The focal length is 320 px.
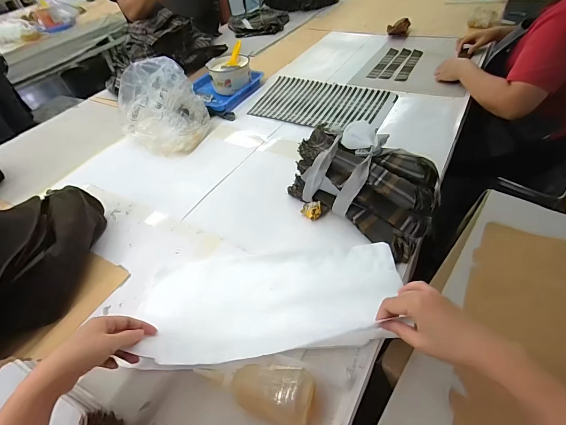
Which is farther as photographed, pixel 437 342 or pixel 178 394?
pixel 178 394

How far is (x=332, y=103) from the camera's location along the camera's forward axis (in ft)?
3.18

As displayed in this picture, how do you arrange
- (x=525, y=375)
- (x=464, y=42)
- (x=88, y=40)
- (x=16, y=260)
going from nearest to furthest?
1. (x=525, y=375)
2. (x=16, y=260)
3. (x=464, y=42)
4. (x=88, y=40)

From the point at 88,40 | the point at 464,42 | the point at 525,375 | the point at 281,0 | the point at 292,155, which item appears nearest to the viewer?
the point at 525,375

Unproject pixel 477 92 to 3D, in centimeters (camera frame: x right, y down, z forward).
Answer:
(51.3, -31.5, 83.0)

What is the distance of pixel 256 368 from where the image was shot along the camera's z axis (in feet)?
1.35

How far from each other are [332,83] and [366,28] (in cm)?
60.9

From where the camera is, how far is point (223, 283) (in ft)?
1.84

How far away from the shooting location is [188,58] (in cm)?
121.5

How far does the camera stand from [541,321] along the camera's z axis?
0.49m

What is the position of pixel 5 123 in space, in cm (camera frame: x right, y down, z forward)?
(-139.0, -44.6, 158.0)

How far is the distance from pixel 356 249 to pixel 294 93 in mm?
664

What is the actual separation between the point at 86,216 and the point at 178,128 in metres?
0.35

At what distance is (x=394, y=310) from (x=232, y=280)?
0.29 m

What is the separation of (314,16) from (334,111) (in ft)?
3.09

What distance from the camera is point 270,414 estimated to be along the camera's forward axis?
38.1 centimetres

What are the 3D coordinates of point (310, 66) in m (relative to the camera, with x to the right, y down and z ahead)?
(0.102, -0.541, 1.170)

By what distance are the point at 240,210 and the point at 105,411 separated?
0.40 m

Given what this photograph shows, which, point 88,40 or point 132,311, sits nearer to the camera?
point 132,311

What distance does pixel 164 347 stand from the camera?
44.1 cm

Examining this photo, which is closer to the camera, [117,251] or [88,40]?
[117,251]

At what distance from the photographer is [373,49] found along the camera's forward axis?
121.0cm

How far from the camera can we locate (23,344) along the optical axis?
0.52m
